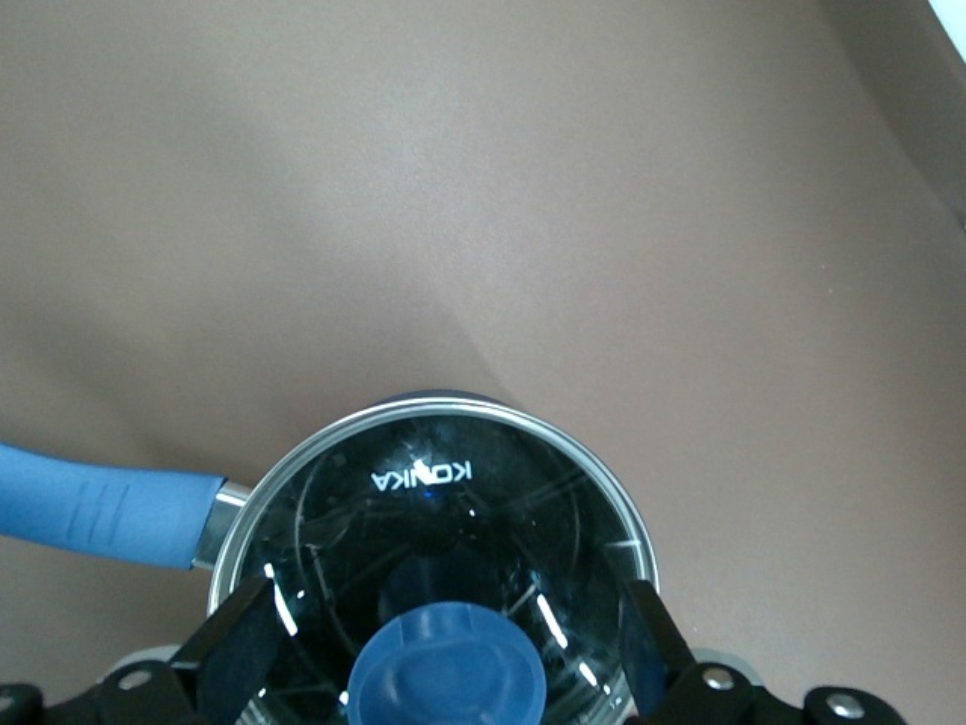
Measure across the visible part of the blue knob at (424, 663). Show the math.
Actual size ≈ 5.8 cm
Edge pixels: (355, 663), (541, 663)
Apparent size = 541 - 355 = 186 px
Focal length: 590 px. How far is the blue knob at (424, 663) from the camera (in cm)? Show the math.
Depth = focal length × actual size / apparent size = 590 × 5.8 / 186 = 18.4 cm
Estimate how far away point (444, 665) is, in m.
0.184
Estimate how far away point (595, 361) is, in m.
0.310
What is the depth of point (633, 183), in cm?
30.3
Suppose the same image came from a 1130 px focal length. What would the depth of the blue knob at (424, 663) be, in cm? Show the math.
Depth = focal length × actual size / apparent size = 1130 × 5.8 / 186 = 35.2 cm
